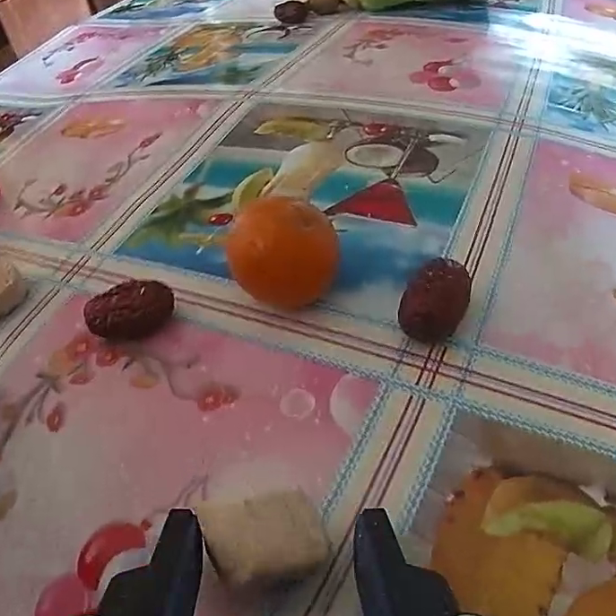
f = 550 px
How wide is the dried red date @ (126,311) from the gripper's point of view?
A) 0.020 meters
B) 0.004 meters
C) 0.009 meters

A)

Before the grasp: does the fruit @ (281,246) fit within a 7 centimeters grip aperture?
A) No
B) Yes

B)

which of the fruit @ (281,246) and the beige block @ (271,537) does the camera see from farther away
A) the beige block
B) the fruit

B)

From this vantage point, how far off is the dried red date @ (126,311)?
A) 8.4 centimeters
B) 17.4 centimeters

B)

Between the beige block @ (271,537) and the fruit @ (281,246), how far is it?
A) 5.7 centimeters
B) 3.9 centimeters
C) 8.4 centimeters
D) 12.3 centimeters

C)

